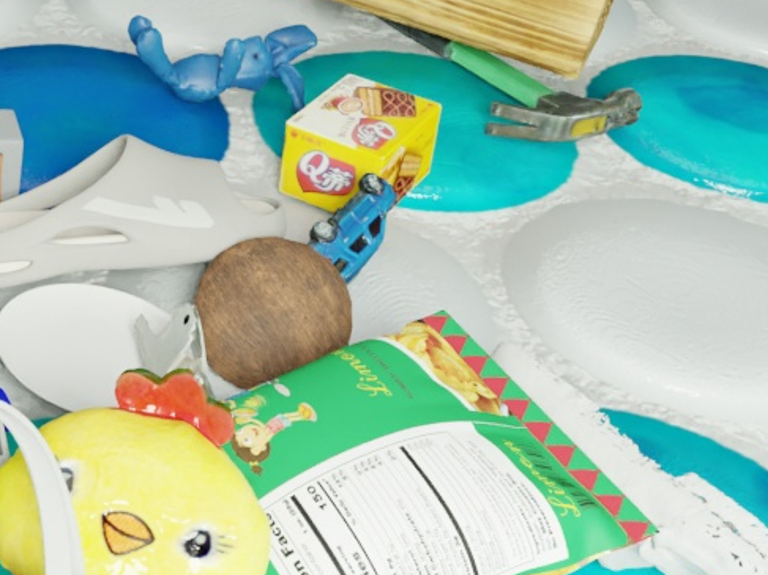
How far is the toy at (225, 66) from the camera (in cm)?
118.0
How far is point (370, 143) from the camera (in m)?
1.062
